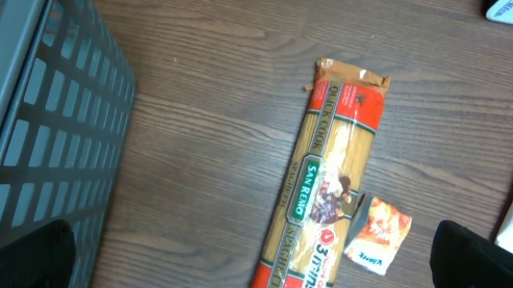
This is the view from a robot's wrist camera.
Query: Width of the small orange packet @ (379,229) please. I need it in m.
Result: 0.057 metres.
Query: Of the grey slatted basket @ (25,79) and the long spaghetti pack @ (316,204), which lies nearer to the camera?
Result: The grey slatted basket.
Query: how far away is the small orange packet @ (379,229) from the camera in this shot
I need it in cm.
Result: 37.1 centimetres.
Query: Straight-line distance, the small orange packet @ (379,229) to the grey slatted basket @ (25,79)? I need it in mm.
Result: 356 millimetres.
